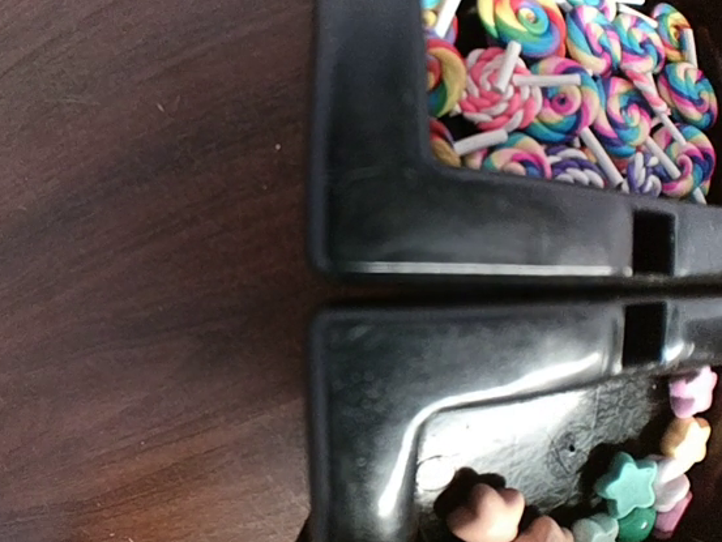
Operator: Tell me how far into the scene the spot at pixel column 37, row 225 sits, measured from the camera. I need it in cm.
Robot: ~13.5 cm
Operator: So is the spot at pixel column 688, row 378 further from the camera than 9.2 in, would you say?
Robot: no
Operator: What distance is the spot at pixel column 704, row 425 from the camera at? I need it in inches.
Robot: ~5.0 in
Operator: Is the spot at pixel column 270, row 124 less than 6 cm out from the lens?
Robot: no
